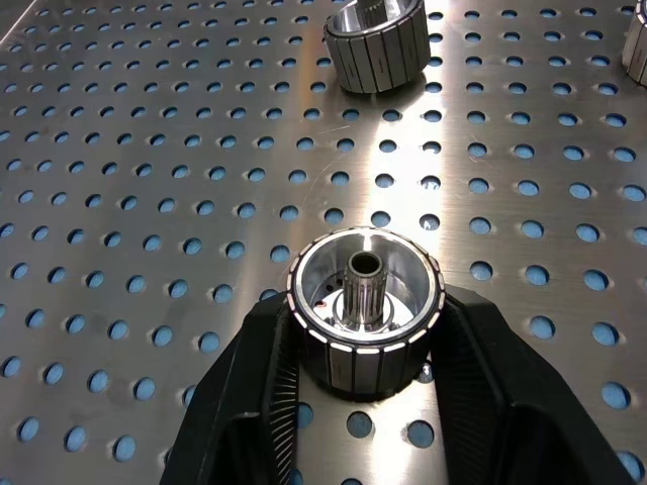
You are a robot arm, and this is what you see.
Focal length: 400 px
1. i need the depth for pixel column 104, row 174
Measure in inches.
About 6.4 inches from the camera.
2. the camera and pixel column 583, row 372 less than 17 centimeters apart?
Yes
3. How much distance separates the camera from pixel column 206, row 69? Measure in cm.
It's roughly 18.8 centimeters from the lens.
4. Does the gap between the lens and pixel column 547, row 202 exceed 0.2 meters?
No
